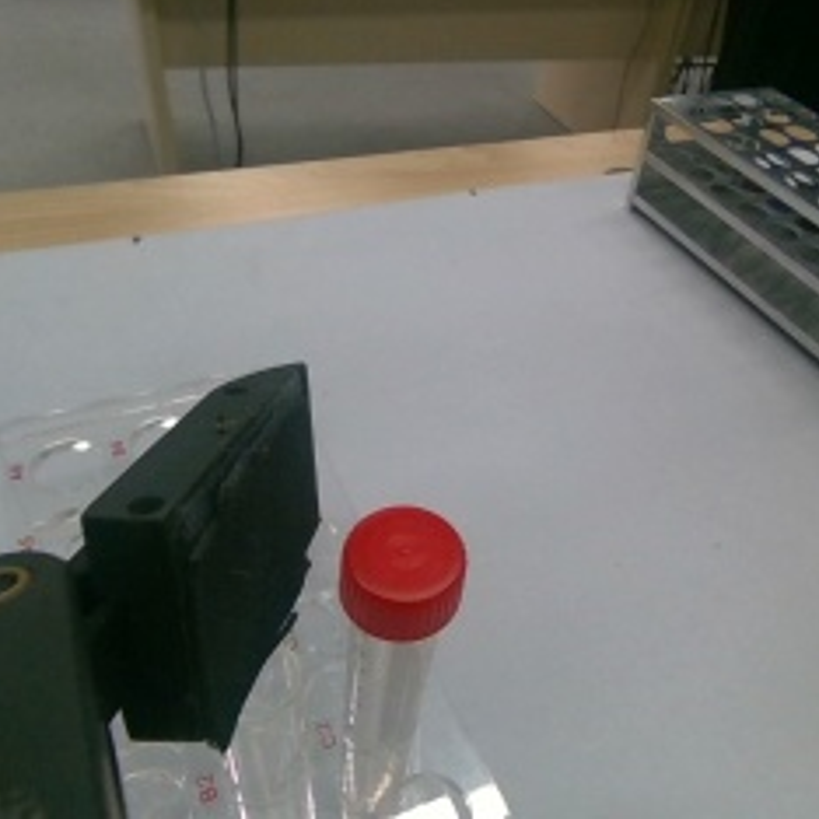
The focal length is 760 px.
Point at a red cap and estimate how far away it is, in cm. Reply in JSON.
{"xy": [404, 547], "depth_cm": 12.7}
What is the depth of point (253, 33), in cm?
139.8
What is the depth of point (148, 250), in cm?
39.2
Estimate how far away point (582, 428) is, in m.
0.34
